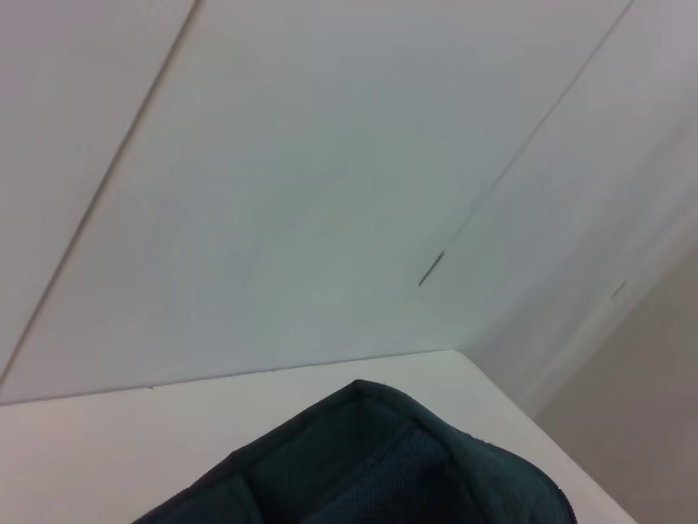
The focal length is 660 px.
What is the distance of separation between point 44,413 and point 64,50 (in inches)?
8.95

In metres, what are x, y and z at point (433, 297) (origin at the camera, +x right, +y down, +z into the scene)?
(0.097, 0.034, 0.708)

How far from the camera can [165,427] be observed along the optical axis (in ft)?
1.476

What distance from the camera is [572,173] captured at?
722 millimetres

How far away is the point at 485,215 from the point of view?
65.3cm

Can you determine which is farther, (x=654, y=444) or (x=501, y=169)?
(x=654, y=444)

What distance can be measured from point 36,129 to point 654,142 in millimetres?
766

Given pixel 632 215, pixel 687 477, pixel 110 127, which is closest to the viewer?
pixel 110 127

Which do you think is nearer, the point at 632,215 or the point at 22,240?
the point at 22,240

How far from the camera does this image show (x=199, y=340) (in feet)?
1.550

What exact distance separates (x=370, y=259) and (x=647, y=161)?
0.500 metres

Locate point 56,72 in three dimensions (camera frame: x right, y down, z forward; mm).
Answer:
(-117, -79, 273)

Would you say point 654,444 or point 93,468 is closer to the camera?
point 93,468

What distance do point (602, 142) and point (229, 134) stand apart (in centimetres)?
50.1

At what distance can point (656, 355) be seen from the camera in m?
1.632

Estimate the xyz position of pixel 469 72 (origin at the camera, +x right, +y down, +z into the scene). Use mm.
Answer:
(89, -135, 467)

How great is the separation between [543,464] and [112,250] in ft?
1.875

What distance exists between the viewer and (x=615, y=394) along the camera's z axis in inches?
66.27

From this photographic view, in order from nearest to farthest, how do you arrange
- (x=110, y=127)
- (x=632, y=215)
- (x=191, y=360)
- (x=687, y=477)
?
(x=110, y=127), (x=191, y=360), (x=632, y=215), (x=687, y=477)

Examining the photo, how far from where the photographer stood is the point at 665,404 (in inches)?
63.99

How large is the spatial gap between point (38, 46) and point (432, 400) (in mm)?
561

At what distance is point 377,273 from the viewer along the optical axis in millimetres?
585

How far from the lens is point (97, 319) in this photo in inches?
15.27
